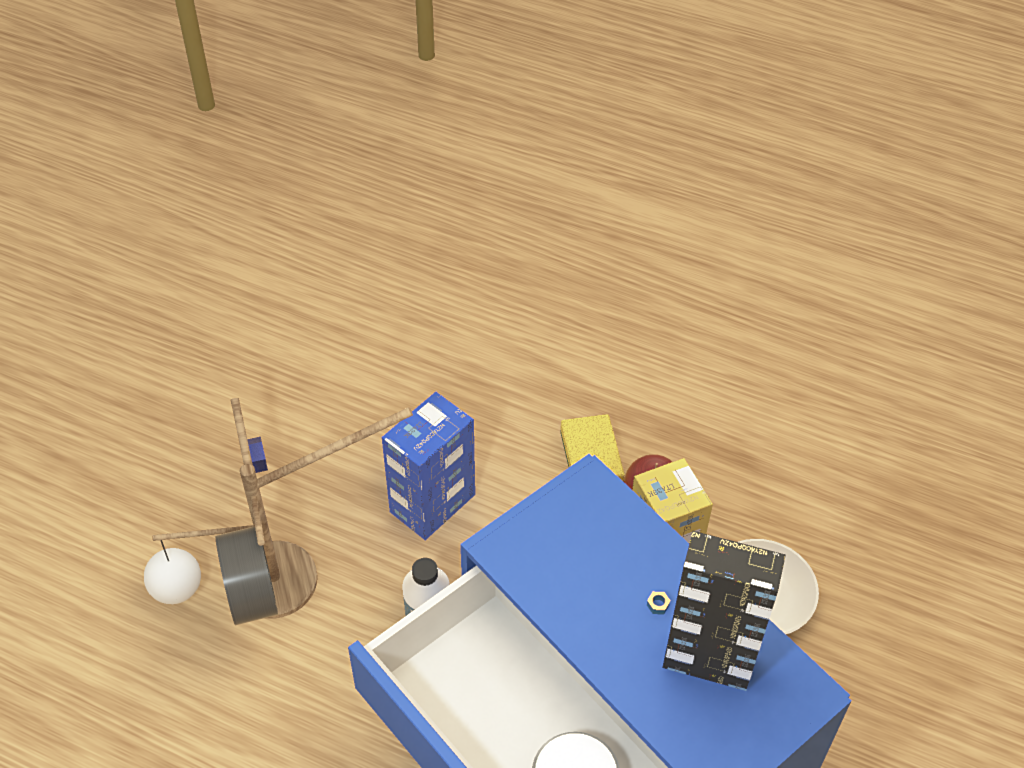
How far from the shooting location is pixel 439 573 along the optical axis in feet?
5.35

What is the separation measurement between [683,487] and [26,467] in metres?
0.88

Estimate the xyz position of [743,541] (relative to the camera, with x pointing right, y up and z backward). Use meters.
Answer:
(0.290, -0.198, -1.747)

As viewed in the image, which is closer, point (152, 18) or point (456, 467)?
point (456, 467)

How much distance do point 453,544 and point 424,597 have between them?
16.7cm

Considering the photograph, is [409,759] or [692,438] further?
[692,438]

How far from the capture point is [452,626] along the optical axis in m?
1.46

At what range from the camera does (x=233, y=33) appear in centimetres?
240.4

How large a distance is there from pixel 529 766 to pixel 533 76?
4.338 feet

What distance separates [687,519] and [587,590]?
0.25 meters

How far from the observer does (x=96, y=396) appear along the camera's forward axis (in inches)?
75.51

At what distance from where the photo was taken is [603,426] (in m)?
1.86

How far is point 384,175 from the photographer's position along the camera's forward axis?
2192 millimetres

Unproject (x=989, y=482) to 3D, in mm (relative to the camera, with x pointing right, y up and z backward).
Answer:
(632, -130, -1844)

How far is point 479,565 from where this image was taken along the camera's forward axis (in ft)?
4.57

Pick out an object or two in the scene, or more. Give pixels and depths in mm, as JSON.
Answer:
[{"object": "ball", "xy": [172, 576], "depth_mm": 1637}, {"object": "box", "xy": [722, 609], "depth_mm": 1206}]

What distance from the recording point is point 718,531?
70.61 inches

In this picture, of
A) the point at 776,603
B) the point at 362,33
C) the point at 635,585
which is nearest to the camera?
the point at 635,585
